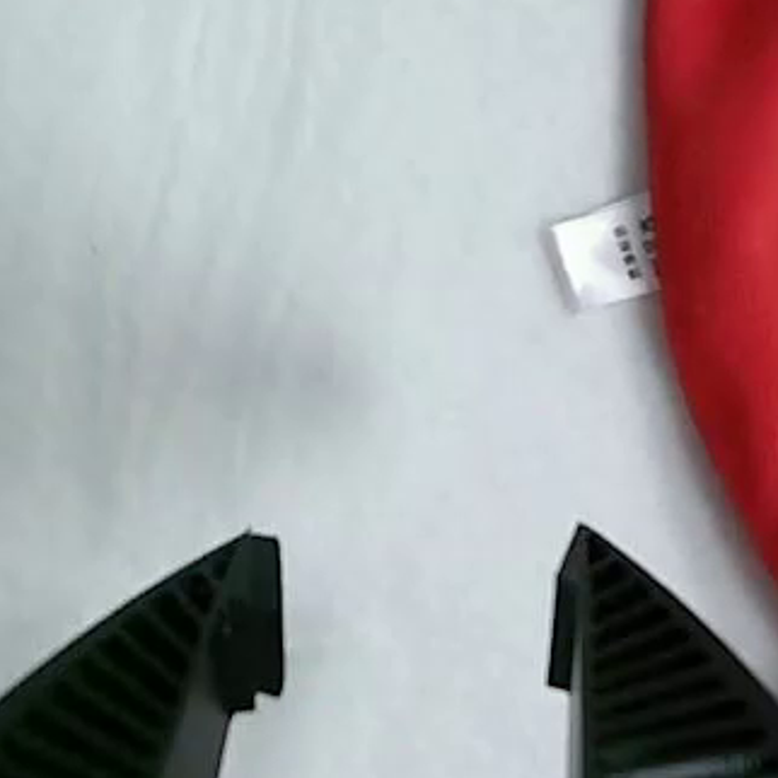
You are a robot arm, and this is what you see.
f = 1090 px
- To pick up the small white label near <610, 252>, how wide is it across?
- 1.7 cm
- distance camera the small white label near <610, 252>
- 17.8 cm
